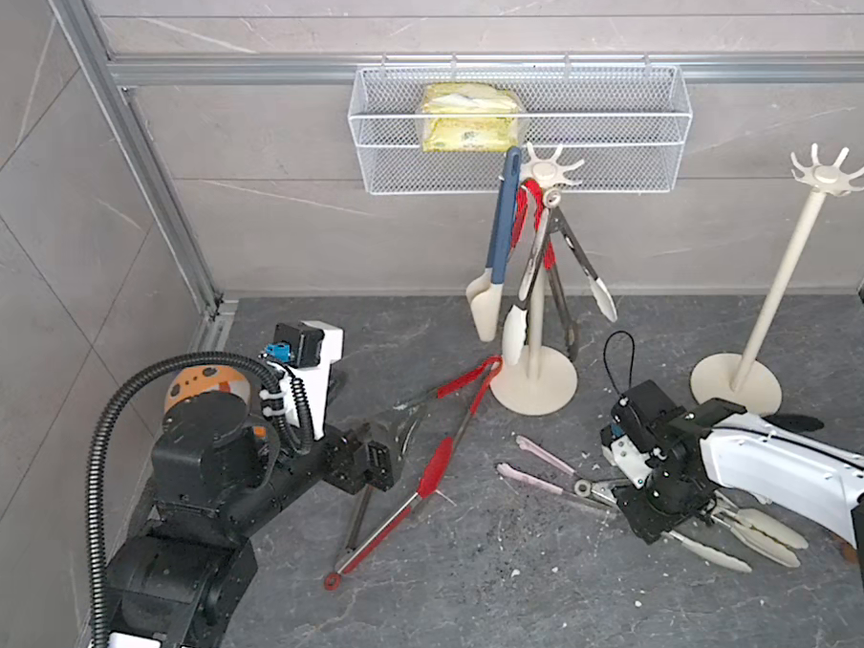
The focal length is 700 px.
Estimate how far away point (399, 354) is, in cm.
115.6
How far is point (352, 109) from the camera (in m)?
0.871
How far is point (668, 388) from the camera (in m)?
1.108
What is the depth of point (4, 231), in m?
0.778
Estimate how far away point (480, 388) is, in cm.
109.0
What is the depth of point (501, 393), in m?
1.096
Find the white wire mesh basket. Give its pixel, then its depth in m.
(452, 128), 0.873 m
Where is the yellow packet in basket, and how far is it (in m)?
(446, 97), 0.856 m
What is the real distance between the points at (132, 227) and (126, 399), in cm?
69.8
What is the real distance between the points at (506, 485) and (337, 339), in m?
0.491
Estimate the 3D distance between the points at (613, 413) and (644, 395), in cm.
4.7
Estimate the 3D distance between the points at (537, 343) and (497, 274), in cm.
18.5
